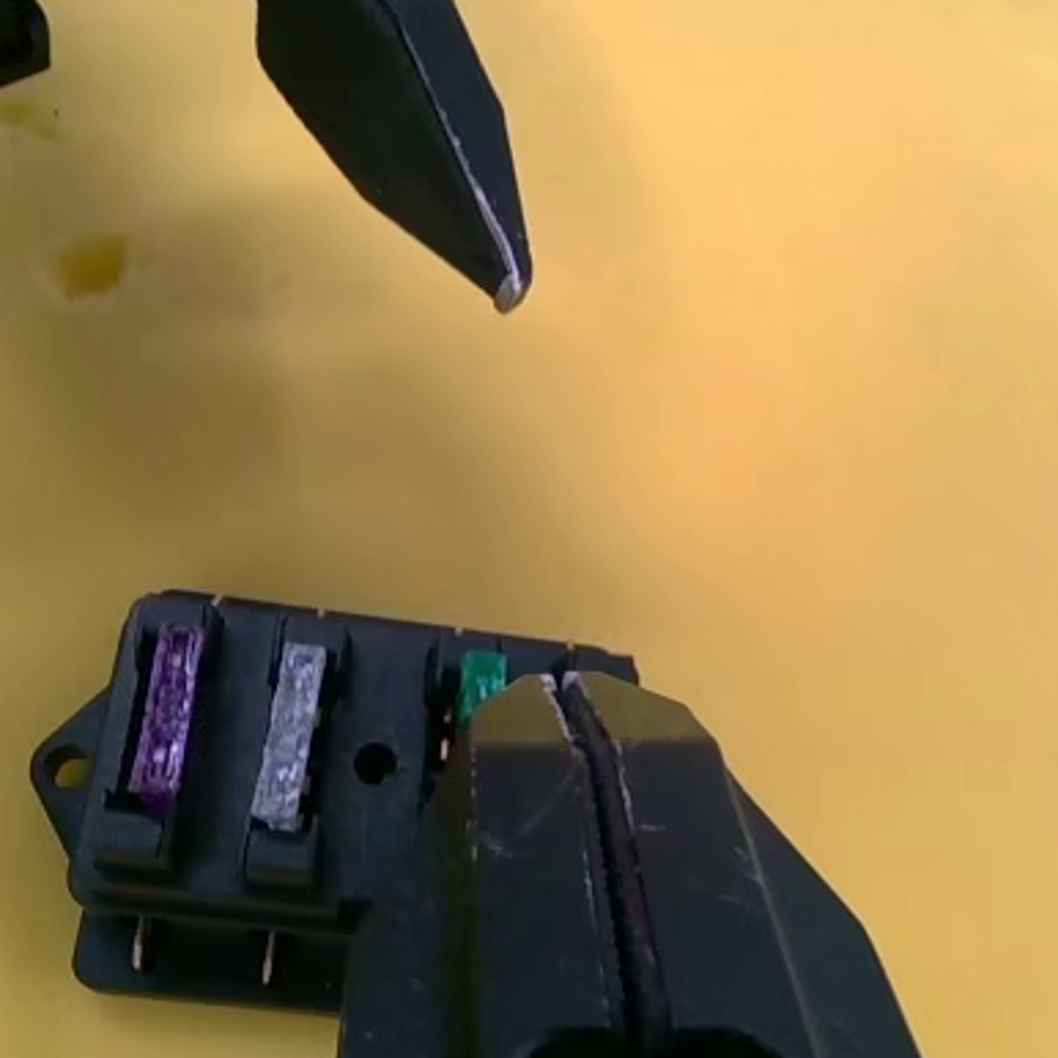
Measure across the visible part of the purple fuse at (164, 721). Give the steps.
True size ~ 2.2 cm
Edges: (150, 804), (182, 626)
Apparent size = sqrt((182 - 150)**2 + (804 - 626)**2) = 181 px
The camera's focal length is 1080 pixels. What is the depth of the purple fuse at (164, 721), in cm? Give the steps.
Distance = focal length * true size / apparent size = 1080 * 2.2 / 181 = 13.1 cm
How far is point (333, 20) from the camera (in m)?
0.121
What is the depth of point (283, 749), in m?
0.129
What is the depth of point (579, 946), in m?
0.062
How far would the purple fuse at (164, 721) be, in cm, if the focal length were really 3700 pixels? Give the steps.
Distance = focal length * true size / apparent size = 3700 * 2.2 / 181 = 45.0 cm
